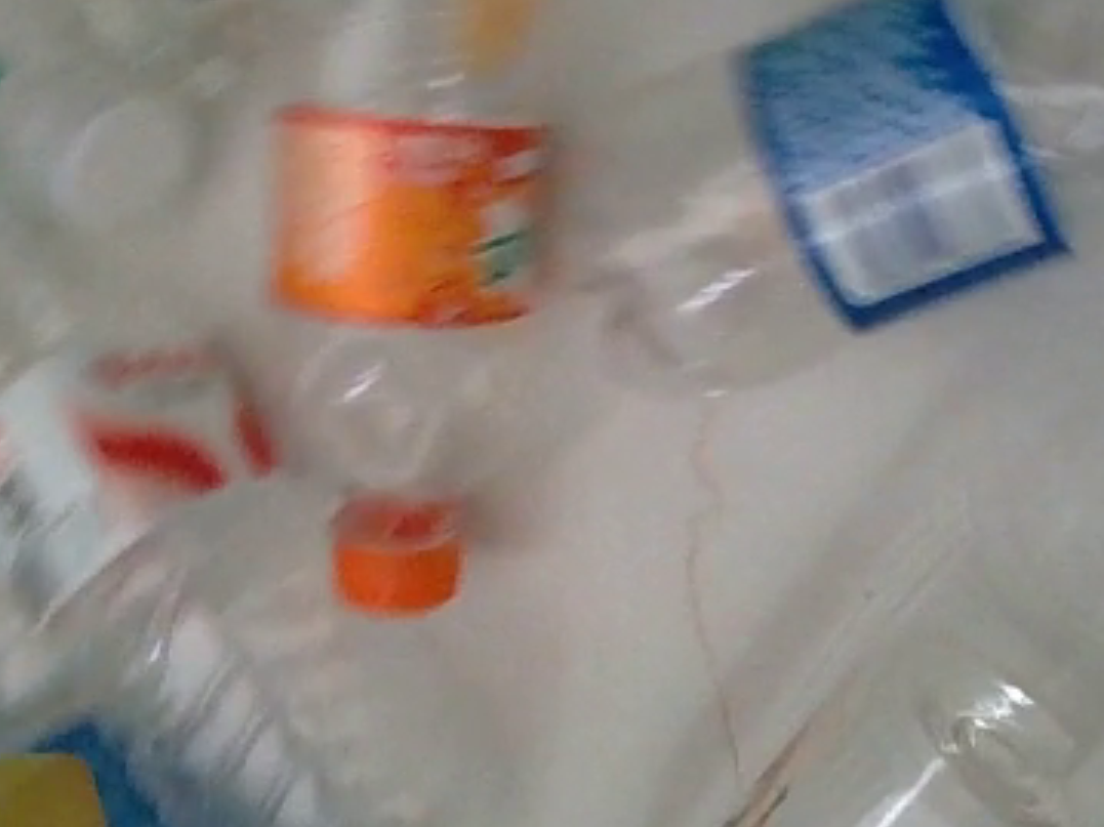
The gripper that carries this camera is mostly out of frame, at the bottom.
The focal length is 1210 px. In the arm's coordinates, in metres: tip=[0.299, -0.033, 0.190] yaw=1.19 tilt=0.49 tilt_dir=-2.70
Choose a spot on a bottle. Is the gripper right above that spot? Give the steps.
Bottle: at (1062, 84)
Where the gripper would land: (1000, 443)
Gap right in the image ≈ 0.013 m
Gap up in the image ≈ 0.069 m
Image right, in the arm's axes = (cos(yaw), sin(yaw)) = (cos(1.19), sin(1.19)) = (0.372, 0.928)
Image up, in the arm's axes = (-sin(yaw), cos(yaw)) = (-0.928, 0.372)
Move = gap right × image right + gap up × image up = 0.013 × (0.372, 0.928) + 0.069 × (-0.928, 0.372) = (-0.059, 0.038) m
Goal = tip + move = (0.299, -0.033) + (-0.059, 0.038) = (0.240, 0.005) m
Length of the move = √((-0.059)² + 0.038²) = 0.070 m
Lined up (within 0.02 m)? 0.070 ≥ 0.02, so no
